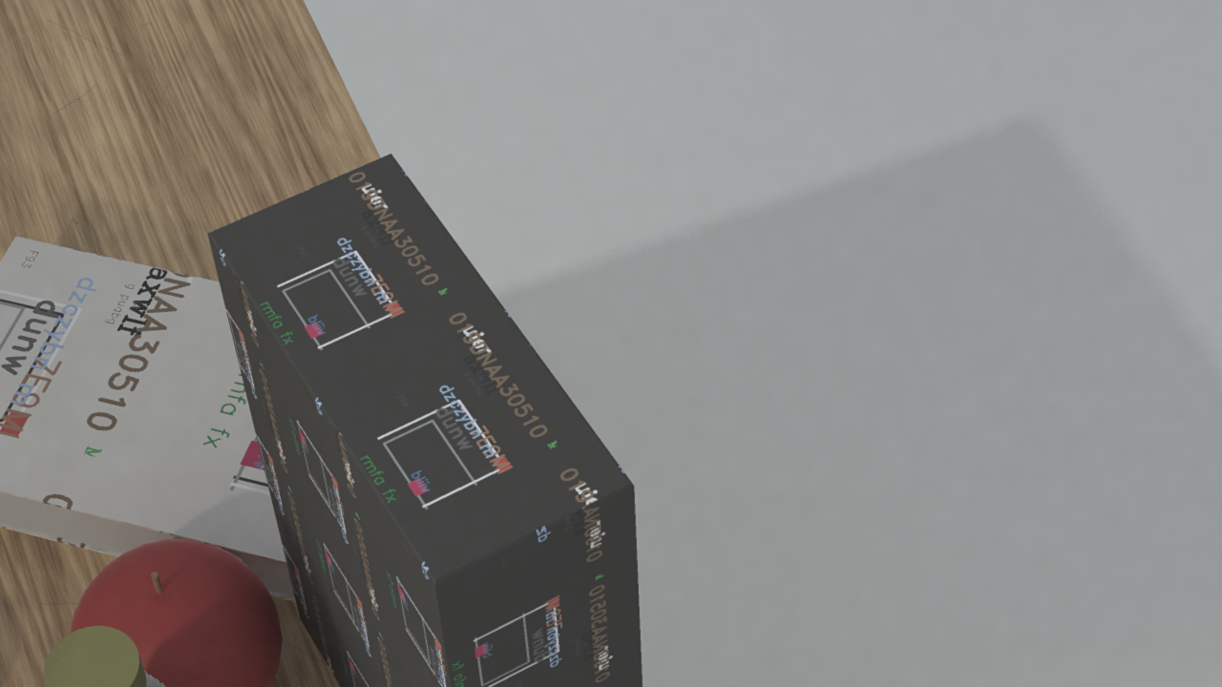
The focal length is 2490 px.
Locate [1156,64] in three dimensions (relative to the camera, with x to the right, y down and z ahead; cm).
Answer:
(50.0, -25.6, 228.0)

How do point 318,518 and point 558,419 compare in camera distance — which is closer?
point 558,419

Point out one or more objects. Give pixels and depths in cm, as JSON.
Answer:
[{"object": "box", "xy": [423, 453], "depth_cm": 71.2}]

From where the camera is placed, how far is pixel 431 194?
2.208 m

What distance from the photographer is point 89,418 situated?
971 mm

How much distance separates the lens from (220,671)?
0.865 m

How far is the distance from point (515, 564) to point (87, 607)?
240 mm

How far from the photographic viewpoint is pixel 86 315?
39.51 inches

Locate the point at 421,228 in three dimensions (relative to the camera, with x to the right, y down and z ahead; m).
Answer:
(-0.058, -0.035, 0.765)

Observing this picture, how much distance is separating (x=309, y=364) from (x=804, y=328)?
138.9 centimetres

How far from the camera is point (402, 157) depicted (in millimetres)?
2237

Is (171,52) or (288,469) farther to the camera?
(171,52)

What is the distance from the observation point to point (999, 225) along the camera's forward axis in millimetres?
2164

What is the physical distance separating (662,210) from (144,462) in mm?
1262

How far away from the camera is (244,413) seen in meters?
0.970

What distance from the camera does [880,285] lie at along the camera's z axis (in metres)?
2.126

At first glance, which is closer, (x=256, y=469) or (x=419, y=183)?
(x=256, y=469)

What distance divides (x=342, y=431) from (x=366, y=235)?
7.5 centimetres
